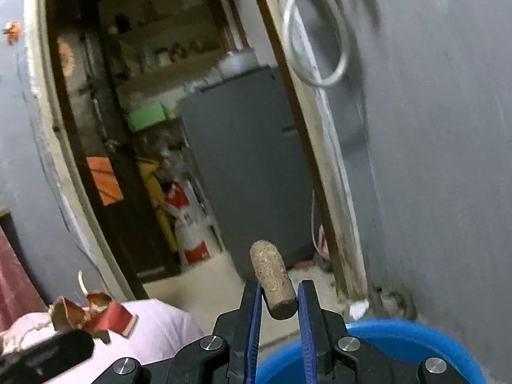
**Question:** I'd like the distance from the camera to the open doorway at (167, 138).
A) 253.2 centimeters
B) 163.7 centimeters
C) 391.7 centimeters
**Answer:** B

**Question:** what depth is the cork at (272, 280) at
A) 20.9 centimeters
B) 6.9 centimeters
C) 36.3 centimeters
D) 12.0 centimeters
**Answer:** D

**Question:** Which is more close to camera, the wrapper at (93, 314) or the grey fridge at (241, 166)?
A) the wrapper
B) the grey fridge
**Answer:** A

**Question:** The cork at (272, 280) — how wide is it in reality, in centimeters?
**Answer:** 1.3 centimeters

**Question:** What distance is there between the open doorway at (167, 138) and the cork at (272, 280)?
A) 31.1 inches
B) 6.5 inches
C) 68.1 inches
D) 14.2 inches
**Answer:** C

